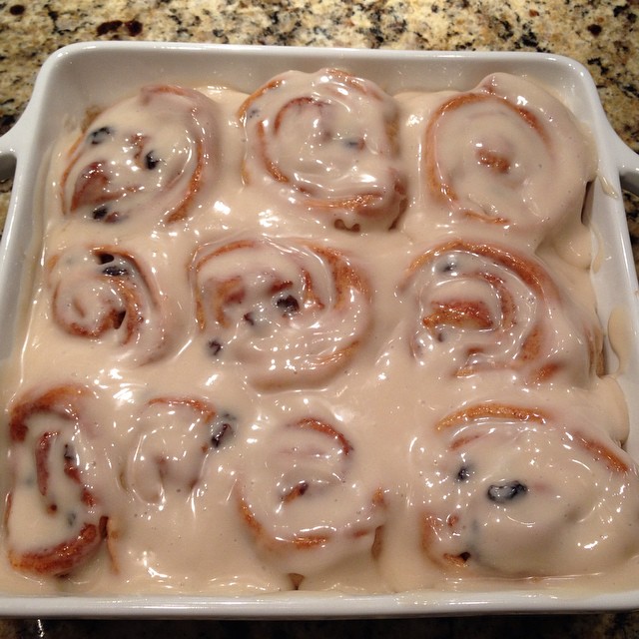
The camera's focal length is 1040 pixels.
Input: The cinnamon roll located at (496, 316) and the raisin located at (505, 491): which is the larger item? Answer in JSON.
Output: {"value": "cinnamon roll"}
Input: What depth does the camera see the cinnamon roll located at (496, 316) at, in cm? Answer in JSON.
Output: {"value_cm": 38.4}
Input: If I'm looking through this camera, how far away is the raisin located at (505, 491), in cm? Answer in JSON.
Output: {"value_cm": 35.1}
